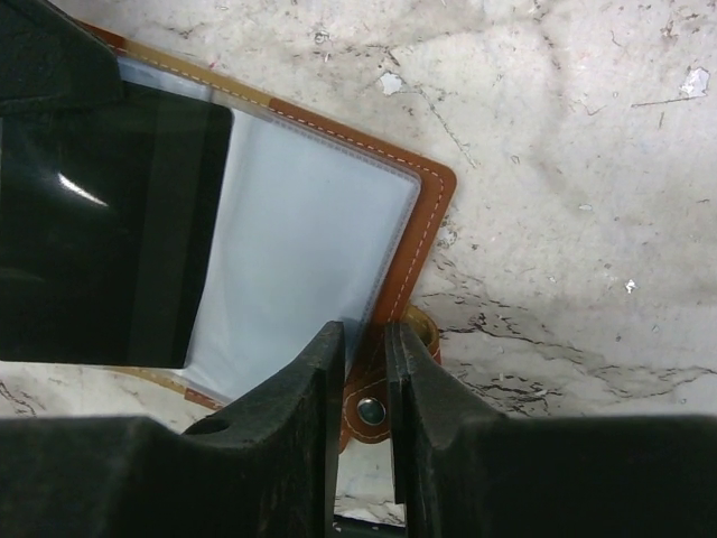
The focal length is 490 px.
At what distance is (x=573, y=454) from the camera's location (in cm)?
3.1

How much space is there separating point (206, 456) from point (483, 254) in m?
0.12

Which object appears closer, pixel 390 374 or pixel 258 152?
pixel 390 374

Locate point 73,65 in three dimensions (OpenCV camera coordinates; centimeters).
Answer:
(-6.8, -4.8, 11.9)

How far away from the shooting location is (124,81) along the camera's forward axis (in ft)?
0.45

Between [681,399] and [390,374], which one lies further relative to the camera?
[681,399]

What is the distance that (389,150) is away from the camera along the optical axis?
0.460 ft

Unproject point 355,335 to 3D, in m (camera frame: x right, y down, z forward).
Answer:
(-0.001, 0.021, 0.152)

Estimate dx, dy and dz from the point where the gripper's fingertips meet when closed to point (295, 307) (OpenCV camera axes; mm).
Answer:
(-23, -7, 4)

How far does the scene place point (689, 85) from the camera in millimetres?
125

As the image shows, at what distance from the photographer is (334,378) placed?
99 millimetres

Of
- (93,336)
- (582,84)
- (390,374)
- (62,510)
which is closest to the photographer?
(62,510)

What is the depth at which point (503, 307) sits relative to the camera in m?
0.15

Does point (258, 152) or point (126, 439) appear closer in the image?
point (126, 439)

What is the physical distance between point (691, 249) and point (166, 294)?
6.20 inches

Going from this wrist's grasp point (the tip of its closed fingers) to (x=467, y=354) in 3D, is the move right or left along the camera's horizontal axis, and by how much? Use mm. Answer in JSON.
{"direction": "right", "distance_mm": 32}

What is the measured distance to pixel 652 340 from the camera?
14.5cm

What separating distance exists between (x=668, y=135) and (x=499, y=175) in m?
0.05

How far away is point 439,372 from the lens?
0.328 ft

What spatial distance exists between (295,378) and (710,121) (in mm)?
129

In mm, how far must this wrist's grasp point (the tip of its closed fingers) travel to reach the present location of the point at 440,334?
24

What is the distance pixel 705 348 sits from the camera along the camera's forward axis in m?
0.14

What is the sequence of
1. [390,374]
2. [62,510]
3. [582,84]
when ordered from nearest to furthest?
[62,510] → [390,374] → [582,84]

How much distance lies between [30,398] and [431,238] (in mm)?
158

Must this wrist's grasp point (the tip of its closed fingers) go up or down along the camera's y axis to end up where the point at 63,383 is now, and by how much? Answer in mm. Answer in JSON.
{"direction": "down", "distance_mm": 22}

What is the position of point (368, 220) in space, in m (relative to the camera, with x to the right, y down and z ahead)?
(0.003, -0.014, 0.144)

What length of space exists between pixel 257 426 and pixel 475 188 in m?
0.10
